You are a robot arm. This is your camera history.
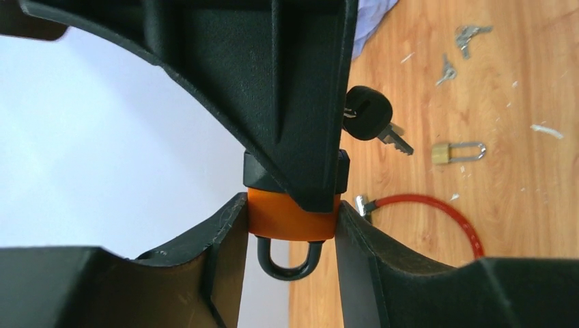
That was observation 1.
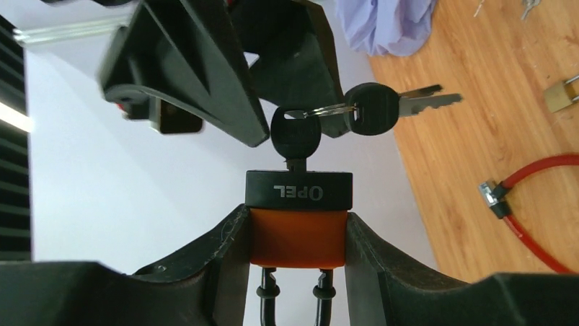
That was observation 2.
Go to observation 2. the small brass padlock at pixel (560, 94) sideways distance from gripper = 0.29 metres right
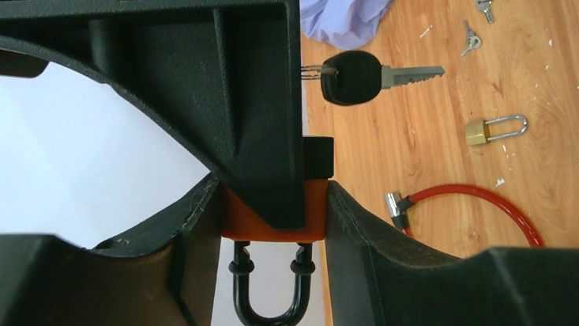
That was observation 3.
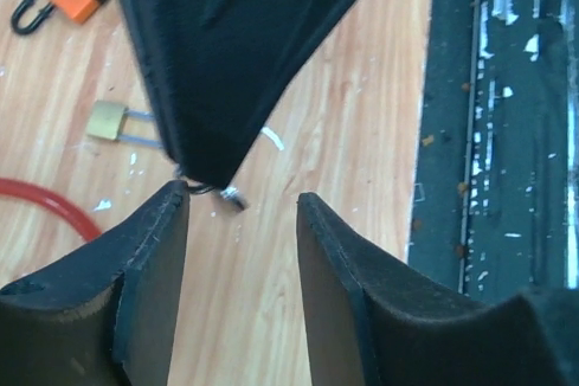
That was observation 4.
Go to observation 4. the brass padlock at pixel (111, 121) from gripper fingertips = 0.27 metres
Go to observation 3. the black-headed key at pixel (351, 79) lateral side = Right
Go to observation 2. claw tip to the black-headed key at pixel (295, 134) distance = 0.04 metres
